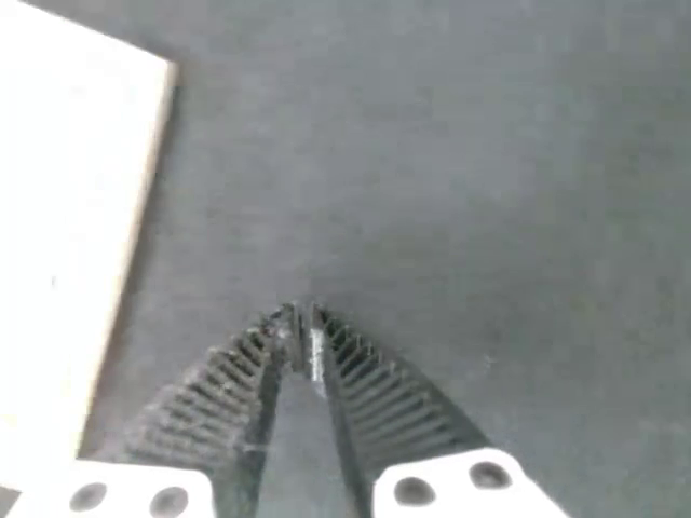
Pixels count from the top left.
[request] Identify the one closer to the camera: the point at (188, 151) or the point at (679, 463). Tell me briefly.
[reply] The point at (188, 151) is in front.
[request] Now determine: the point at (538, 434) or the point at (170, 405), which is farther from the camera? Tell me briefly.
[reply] It would be the point at (538, 434).
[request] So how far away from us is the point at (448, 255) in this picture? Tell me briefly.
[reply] Depth: 12.8 cm.
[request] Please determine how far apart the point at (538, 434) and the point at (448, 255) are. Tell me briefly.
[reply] Around 6.4 cm, point to point.
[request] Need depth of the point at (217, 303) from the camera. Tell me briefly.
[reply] That's 13.0 cm.
